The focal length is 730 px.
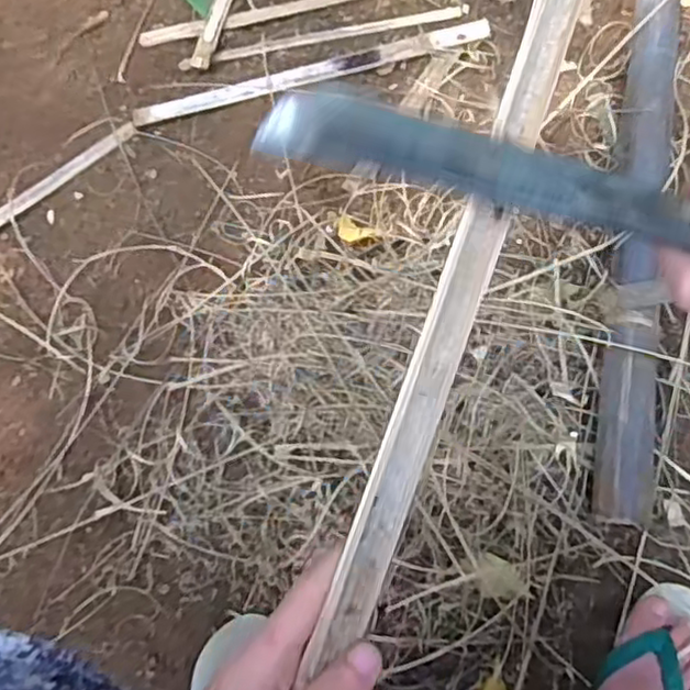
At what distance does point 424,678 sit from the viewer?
73.6cm

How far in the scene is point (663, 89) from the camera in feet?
2.76

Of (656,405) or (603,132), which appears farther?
(603,132)

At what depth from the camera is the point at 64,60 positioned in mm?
1069

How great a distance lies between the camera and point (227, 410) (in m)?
0.87

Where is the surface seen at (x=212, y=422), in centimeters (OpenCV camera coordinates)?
(-14.0, 8.5, 86.9)

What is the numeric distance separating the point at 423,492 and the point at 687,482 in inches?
11.75

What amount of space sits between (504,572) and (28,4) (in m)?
1.02

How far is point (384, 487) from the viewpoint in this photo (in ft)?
1.11

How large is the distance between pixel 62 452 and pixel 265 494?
245 mm

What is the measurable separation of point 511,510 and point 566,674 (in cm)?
16.7

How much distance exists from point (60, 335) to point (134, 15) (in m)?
0.48

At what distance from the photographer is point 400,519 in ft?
1.13

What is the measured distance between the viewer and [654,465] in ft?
2.52

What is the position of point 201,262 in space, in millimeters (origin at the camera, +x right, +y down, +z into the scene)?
(-164, -105, 919)

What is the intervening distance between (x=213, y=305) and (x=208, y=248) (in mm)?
82

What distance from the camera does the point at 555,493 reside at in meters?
0.76

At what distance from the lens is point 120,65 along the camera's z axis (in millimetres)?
1052

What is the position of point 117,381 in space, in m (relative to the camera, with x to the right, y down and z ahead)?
(-0.254, 0.039, 0.903)
